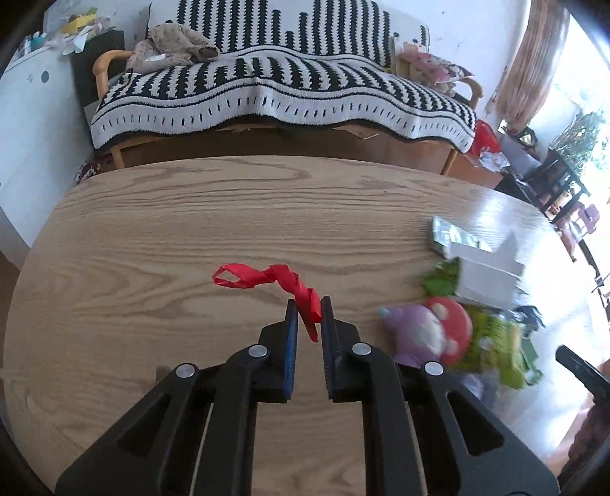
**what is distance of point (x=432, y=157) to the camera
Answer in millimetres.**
1337 mm

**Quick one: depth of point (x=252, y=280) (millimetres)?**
138 mm

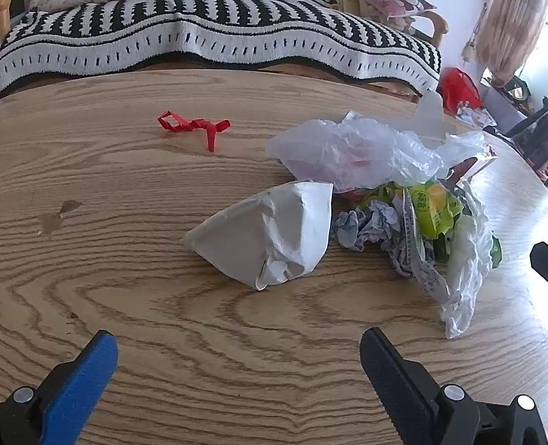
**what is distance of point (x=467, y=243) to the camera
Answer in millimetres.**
194 mm

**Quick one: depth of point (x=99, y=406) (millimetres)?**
120 mm

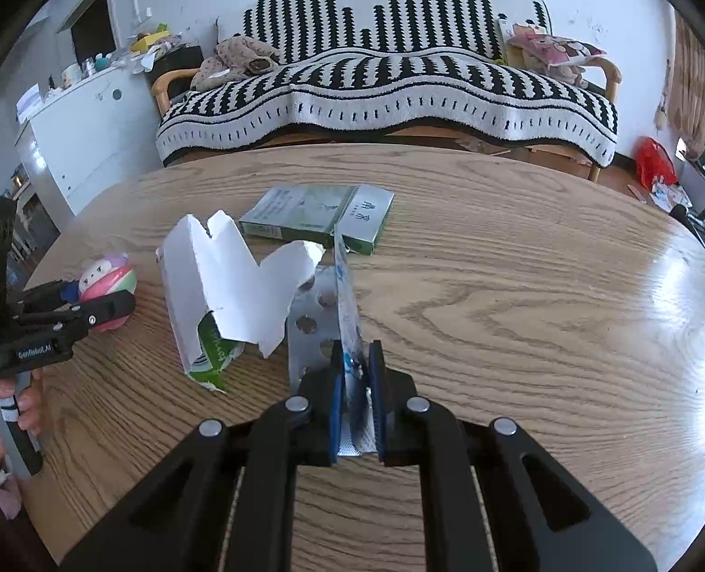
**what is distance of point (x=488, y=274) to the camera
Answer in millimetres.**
153 mm

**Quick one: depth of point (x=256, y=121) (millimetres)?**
709 mm

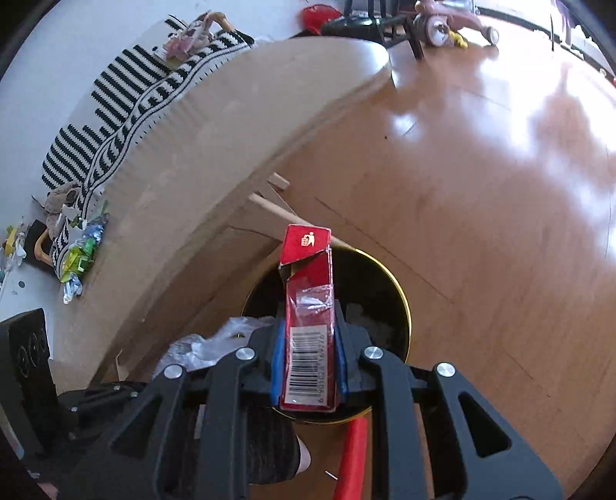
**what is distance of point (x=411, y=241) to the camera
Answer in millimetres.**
564 mm

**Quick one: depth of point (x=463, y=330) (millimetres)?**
440 mm

